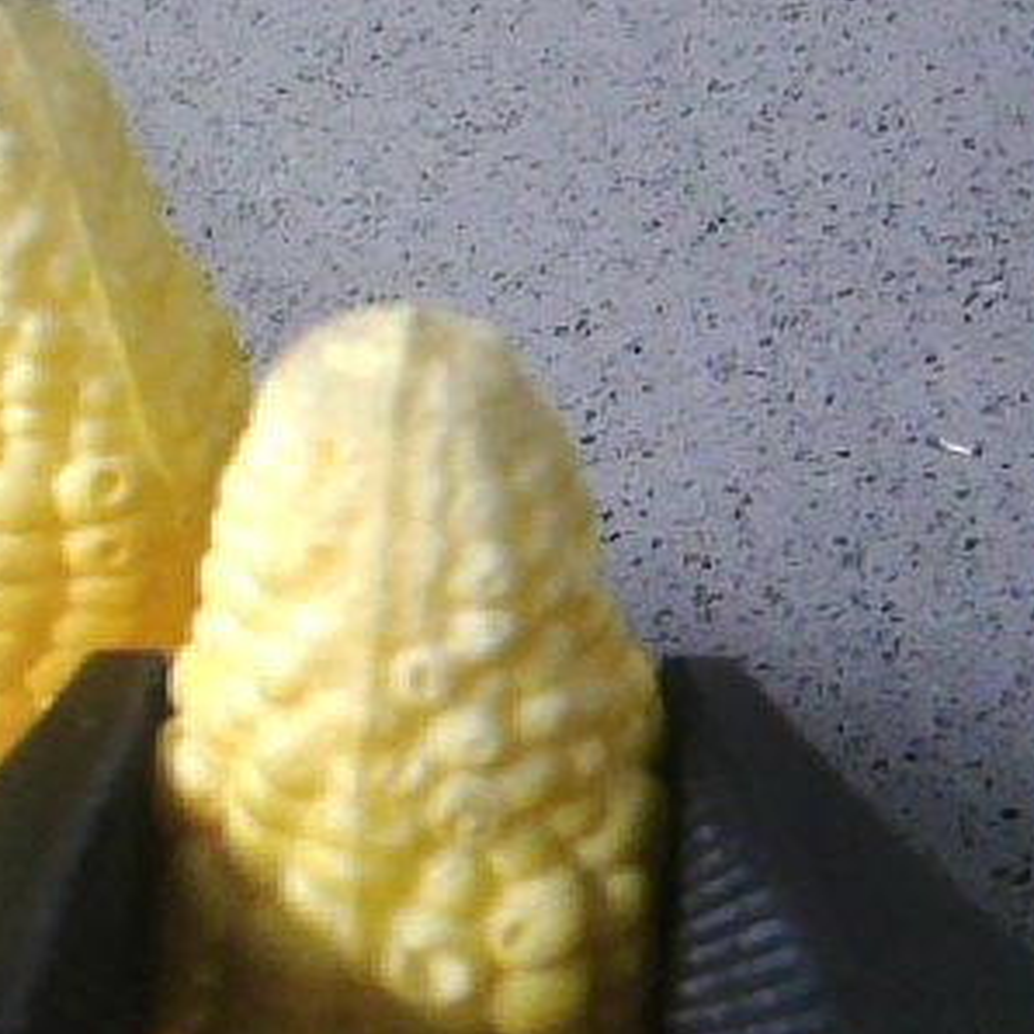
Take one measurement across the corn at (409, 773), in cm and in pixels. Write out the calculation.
Real size ≈ 3.0 cm
Endpoints: (161, 773), (654, 773)
Size in the image = 654 - 161 = 493 px
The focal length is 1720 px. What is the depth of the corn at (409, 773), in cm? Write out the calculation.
Distance = focal length * real size / size in the image = 1720 * 3.0 / 493 = 10.5 cm
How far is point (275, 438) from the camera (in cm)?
10.3
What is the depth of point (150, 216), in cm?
13.4
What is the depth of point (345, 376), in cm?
10.3
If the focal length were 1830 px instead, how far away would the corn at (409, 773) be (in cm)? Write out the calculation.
Distance = focal length * real size / size in the image = 1830 * 3.0 / 493 = 11.1 cm
